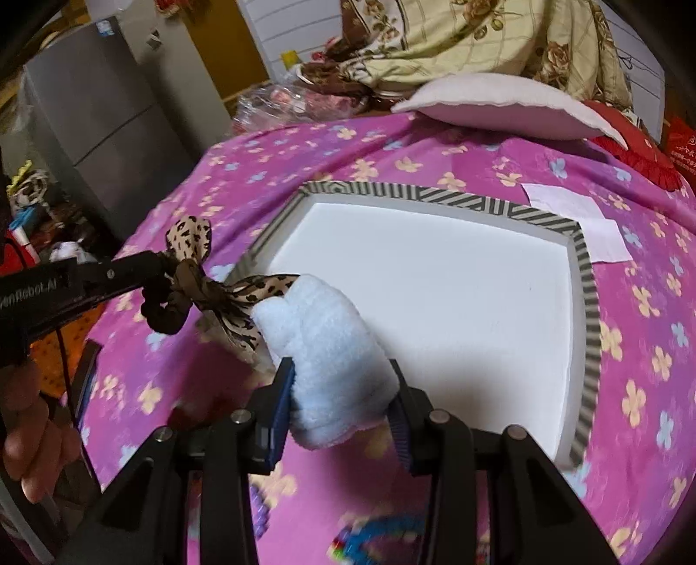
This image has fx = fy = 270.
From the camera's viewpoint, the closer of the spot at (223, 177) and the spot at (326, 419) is the spot at (326, 419).
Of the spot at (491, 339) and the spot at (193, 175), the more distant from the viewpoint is the spot at (193, 175).
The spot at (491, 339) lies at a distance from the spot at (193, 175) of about 755 mm.
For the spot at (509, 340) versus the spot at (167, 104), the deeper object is the spot at (167, 104).
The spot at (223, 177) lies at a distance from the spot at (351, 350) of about 584 mm.
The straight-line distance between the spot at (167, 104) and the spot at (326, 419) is 1838 mm.
